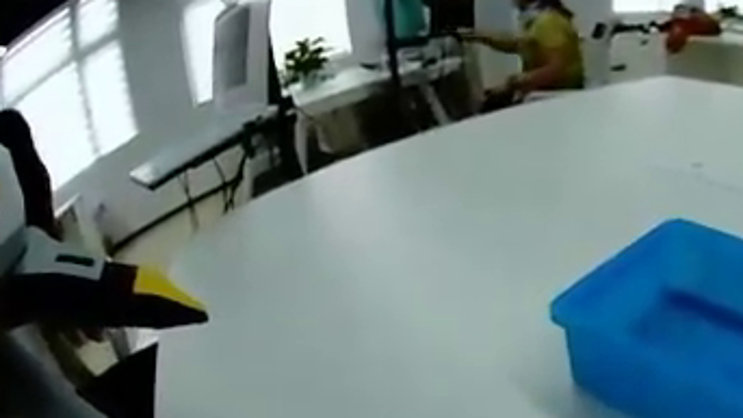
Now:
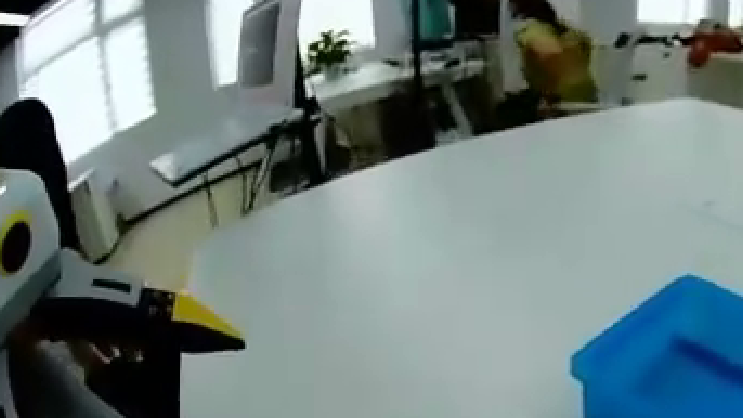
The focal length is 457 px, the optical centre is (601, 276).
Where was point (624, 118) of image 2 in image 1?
[606, 95]
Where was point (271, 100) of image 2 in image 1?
[246, 100]
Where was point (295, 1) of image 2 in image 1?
[265, 2]
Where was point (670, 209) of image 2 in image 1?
[655, 172]
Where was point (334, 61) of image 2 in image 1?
[311, 69]
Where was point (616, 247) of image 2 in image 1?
[601, 210]
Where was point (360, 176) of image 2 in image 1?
[341, 166]
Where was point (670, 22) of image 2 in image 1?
[646, 11]
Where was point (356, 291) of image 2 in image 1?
[334, 272]
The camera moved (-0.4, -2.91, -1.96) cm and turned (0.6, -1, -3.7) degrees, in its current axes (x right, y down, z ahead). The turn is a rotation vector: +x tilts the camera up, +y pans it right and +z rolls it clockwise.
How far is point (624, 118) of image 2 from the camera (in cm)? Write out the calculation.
In image 1: (606, 95)
Lens distortion: too large to triangulate
Depth by eye ≈ 93.1 cm
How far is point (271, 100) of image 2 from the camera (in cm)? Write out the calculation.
In image 1: (246, 100)
Lens distortion: too large to triangulate
Depth by eye ≈ 61.2 cm
